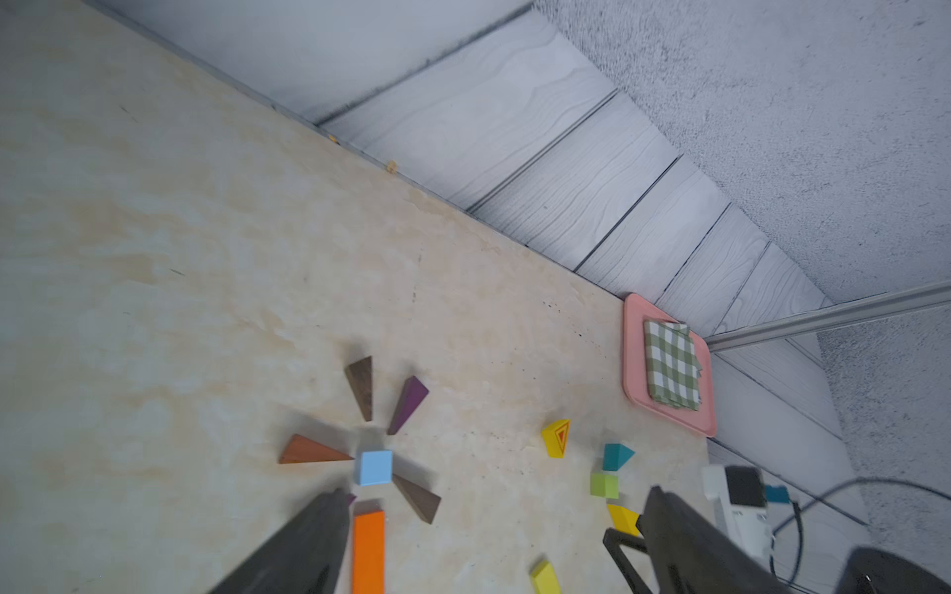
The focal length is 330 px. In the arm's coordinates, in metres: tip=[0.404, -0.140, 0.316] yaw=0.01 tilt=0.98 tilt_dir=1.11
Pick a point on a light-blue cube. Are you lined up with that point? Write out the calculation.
Light-blue cube: at (374, 461)
Spot straight below the gripper: (318, 466)
Offset right in the picture ≈ 0.046 m
Offset up in the picture ≈ 0.005 m
Picture right, in the arm's axes = (cos(yaw), sin(yaw)) = (cos(0.01), sin(0.01)) = (1.000, 0.010)
Picture up, in the arm's axes = (-sin(yaw), cos(yaw)) = (-0.010, 1.000)
Move = offset right × picture right + offset up × picture up = 0.046 × (1.000, 0.010) + 0.005 × (-0.010, 1.000) = (0.046, 0.005) m
Goal = tip + move = (0.404, -0.140) + (0.046, 0.005) = (0.450, -0.135) m
Length of the move = √(0.046² + 0.005²) = 0.046 m
Lined up (within 0.02 m)? 0.046 ≥ 0.02, so no
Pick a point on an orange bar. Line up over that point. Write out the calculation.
Orange bar: at (371, 522)
Spot straight below the gripper: (318, 466)
Offset right in the picture ≈ 0.055 m
Offset up in the picture ≈ -0.050 m
Picture right, in the arm's axes = (cos(yaw), sin(yaw)) = (cos(0.01), sin(0.01)) = (1.000, 0.010)
Picture up, in the arm's axes = (-sin(yaw), cos(yaw)) = (-0.010, 1.000)
Move = offset right × picture right + offset up × picture up = 0.055 × (1.000, 0.010) + (-0.050) × (-0.010, 1.000) = (0.056, -0.049) m
Goal = tip + move = (0.404, -0.140) + (0.056, -0.049) = (0.460, -0.189) m
Length of the move = √(0.056² + (-0.049)²) = 0.074 m
Lined up before moving (within 0.02 m)? 0.074 ≥ 0.02, so no
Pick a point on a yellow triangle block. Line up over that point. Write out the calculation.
Yellow triangle block: at (556, 431)
Spot straight below the gripper: (318, 466)
Offset right in the picture ≈ 0.303 m
Offset up in the picture ≈ 0.038 m
Picture right, in the arm's axes = (cos(yaw), sin(yaw)) = (cos(0.01), sin(0.01)) = (1.000, 0.010)
Picture up, in the arm's axes = (-sin(yaw), cos(yaw)) = (-0.010, 1.000)
Move = offset right × picture right + offset up × picture up = 0.303 × (1.000, 0.010) + 0.038 × (-0.010, 1.000) = (0.303, 0.041) m
Goal = tip + move = (0.404, -0.140) + (0.303, 0.041) = (0.707, -0.099) m
Length of the move = √(0.303² + 0.041²) = 0.306 m
Lined up before moving (within 0.02 m)? 0.306 ≥ 0.02, so no
